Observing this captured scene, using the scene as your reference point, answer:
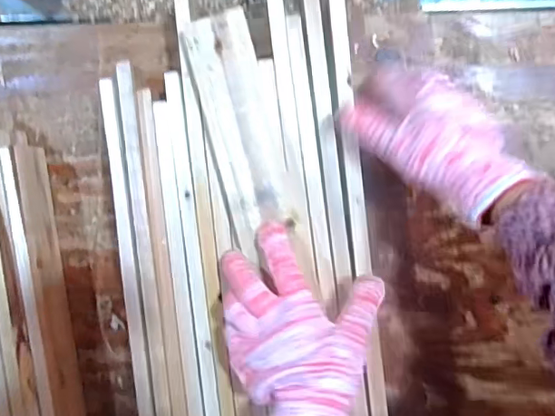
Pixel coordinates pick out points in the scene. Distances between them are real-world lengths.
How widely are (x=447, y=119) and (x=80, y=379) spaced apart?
17.74 inches

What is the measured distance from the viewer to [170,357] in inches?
19.23

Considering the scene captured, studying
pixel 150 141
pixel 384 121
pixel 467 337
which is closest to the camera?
pixel 384 121

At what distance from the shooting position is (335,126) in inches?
18.45

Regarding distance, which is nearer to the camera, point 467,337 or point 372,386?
point 372,386

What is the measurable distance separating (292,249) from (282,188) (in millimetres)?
60

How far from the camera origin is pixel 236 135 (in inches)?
18.06

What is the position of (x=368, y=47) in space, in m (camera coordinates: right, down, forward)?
(0.092, -0.168, 0.518)

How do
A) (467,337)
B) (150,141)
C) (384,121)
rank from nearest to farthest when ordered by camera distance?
(384,121) → (150,141) → (467,337)

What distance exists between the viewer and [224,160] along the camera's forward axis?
0.461 metres

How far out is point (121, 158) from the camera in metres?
0.469

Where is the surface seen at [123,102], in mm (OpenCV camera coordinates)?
(-149, -102, 468)

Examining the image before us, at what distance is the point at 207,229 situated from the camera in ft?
1.578

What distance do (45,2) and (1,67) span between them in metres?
0.091

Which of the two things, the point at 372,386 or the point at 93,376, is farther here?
the point at 93,376

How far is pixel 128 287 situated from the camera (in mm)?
482

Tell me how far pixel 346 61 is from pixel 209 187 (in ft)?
0.568

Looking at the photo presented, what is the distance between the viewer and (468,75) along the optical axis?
1.693ft

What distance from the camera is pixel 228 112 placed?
457 mm

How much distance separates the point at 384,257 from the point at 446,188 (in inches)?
5.81

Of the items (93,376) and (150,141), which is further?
(93,376)

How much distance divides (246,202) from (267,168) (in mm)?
37

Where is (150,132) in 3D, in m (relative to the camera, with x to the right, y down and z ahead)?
(-0.124, -0.074, 0.475)
